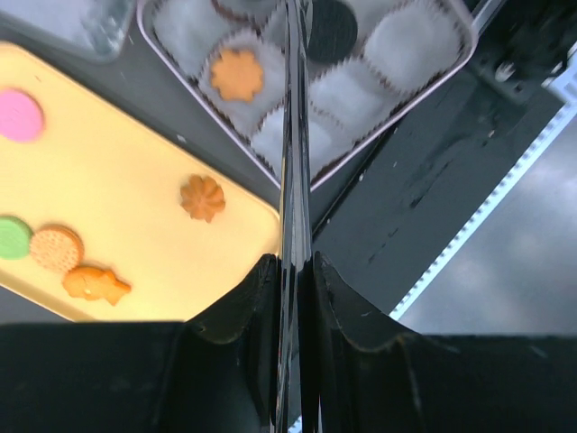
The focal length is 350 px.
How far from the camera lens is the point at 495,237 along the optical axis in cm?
35.2

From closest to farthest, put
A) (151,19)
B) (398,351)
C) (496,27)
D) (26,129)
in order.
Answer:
(398,351)
(151,19)
(496,27)
(26,129)

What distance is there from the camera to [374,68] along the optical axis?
0.277 meters

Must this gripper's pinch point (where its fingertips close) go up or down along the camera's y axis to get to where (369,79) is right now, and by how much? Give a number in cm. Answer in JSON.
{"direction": "up", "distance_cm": 12.9}

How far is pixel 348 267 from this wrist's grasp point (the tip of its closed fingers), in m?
0.220

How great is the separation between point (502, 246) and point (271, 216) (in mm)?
236

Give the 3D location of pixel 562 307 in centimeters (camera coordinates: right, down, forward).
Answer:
(29.0, 9.7, 37.6)

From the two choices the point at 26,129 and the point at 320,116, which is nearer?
the point at 320,116

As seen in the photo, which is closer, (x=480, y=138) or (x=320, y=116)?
(x=320, y=116)

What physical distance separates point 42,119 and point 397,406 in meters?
0.377

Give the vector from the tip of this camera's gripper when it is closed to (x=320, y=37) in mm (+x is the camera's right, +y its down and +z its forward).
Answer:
(19, -151, 108)

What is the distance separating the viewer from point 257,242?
1.154 feet

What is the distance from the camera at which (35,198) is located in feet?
1.098

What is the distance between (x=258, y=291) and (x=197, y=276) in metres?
0.280

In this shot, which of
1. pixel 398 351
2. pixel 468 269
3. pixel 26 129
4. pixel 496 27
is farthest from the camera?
pixel 468 269

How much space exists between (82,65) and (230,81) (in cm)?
13.4

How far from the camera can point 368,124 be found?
0.945 feet

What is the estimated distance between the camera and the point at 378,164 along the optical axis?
33.0cm

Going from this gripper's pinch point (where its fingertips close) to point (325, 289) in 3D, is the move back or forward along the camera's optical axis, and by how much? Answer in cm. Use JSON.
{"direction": "back", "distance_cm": 4.7}

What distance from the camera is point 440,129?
31.8 centimetres

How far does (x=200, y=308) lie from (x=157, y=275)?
57mm

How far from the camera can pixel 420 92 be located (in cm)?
27.2

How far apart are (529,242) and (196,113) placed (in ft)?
1.148

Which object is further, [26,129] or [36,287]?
[36,287]

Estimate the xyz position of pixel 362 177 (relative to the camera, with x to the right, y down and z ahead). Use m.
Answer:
(0.066, -0.038, 0.334)

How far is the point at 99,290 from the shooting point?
35.1 centimetres

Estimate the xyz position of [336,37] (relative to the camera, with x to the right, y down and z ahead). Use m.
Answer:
(0.032, -0.132, 0.257)
